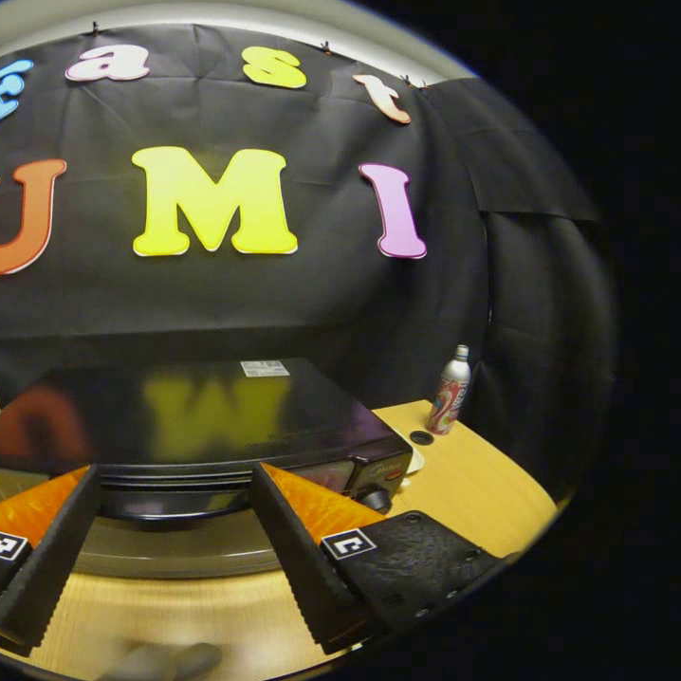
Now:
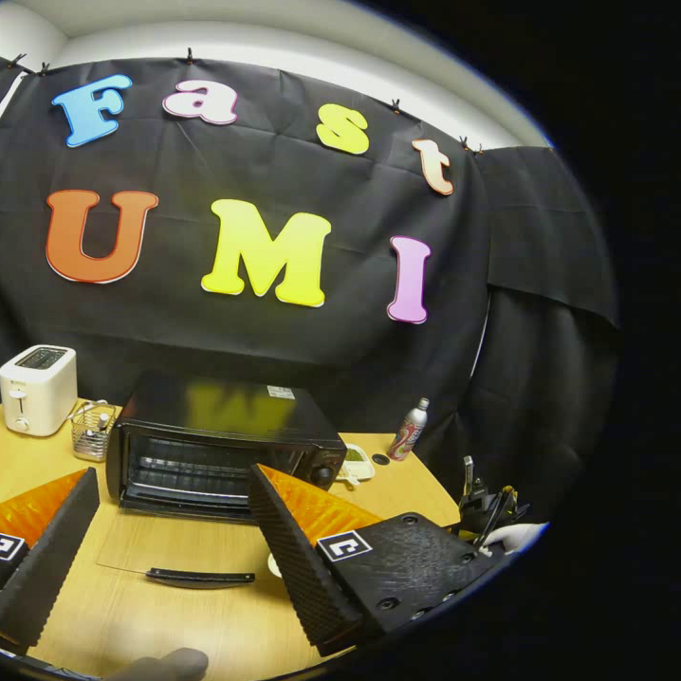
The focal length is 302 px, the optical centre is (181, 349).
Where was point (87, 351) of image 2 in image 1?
[8, 360]
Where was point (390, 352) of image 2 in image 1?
[392, 298]
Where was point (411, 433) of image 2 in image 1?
[455, 396]
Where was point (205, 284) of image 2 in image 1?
[139, 247]
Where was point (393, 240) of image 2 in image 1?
[362, 168]
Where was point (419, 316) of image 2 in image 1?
[418, 249]
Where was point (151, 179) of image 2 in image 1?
[57, 147]
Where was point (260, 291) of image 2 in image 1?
[212, 245]
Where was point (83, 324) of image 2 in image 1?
[0, 328]
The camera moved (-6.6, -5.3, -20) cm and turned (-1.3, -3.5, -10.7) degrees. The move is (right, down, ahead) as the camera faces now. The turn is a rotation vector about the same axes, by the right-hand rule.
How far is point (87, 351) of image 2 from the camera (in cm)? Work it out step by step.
In image 1: (8, 360)
Lens distortion: too large to triangulate
Depth ≈ 77.4 cm
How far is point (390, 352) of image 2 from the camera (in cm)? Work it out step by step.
In image 1: (392, 298)
Lens distortion: too large to triangulate
Depth ≈ 72.5 cm
